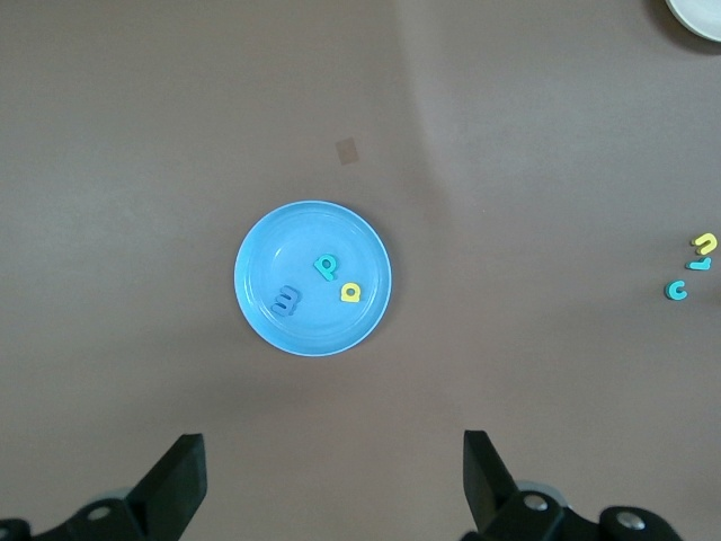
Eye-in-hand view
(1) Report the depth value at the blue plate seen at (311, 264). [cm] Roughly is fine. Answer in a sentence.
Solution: From the lens, the blue plate seen at (311, 264) is about 57cm away.
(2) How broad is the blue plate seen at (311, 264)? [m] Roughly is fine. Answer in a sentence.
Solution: The width of the blue plate seen at (311, 264) is 0.20m.
